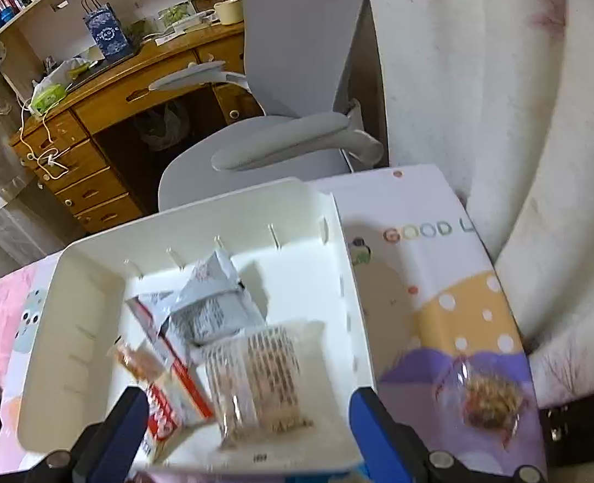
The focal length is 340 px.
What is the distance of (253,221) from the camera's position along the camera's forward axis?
1.136ft

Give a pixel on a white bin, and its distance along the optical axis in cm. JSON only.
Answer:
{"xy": [55, 352], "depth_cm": 27.3}

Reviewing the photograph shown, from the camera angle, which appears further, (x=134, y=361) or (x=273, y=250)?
(x=273, y=250)

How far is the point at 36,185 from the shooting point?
116.3cm

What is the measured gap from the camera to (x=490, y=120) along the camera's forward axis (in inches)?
10.66

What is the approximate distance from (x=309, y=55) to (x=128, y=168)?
1021mm

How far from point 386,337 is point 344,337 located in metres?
0.039

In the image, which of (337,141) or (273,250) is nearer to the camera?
(273,250)

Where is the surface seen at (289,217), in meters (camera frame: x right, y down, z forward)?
(-0.007, -0.025, 0.346)

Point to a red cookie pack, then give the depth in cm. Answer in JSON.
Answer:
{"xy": [159, 412], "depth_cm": 25.5}

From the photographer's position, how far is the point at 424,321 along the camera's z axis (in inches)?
11.53

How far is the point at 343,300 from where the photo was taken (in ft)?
1.042

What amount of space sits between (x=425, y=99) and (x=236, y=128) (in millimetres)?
649

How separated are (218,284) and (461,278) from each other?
242 mm

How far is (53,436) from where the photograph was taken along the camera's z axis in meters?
0.224

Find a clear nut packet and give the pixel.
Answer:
[489,402]

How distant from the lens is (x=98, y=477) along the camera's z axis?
2.18 inches

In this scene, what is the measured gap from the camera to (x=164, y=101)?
1.034 meters

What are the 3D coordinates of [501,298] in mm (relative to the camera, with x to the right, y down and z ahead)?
(209, 46, 291)

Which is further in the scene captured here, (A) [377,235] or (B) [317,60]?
(B) [317,60]

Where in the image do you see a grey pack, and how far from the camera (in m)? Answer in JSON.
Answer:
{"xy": [209, 303], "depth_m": 0.297}
